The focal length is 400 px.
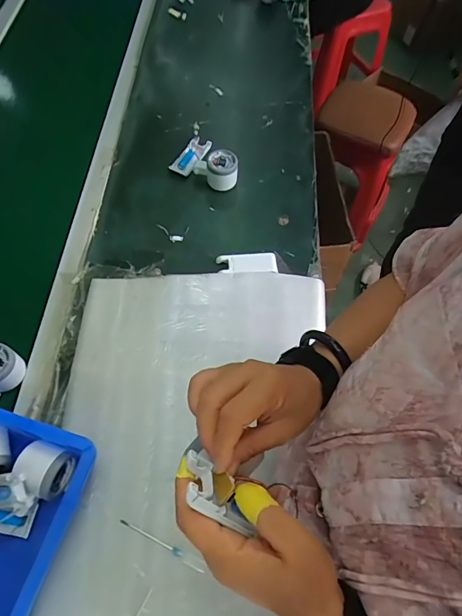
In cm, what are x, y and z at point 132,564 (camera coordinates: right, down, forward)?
(-12.0, 31.2, 48.7)

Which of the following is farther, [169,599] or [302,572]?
[169,599]

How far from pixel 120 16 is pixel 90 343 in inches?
40.83

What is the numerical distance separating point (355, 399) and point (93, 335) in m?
0.441

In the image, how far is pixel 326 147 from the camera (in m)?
1.080

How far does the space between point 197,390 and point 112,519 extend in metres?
0.287

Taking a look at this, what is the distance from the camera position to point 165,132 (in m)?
0.843

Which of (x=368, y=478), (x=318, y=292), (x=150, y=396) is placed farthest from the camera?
(x=318, y=292)

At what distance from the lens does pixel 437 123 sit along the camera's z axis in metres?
0.974

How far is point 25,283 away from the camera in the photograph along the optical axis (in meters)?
0.717

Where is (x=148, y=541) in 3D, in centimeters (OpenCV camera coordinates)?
(-10.3, 29.1, 49.8)

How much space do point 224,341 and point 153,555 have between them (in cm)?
29.7

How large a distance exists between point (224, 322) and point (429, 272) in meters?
0.365

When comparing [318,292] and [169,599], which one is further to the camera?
[318,292]

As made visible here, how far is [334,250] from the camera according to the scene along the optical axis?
95.9cm

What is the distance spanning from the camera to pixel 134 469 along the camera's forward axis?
0.536 metres

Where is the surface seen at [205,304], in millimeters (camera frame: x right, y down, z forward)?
(-42, -6, 651)

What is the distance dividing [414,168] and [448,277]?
863mm

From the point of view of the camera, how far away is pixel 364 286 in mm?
1500

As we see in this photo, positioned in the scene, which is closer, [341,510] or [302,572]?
[302,572]

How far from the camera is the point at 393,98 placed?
138.4 cm

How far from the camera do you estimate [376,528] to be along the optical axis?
0.267m

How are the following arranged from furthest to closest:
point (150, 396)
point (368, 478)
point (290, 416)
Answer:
point (150, 396)
point (290, 416)
point (368, 478)
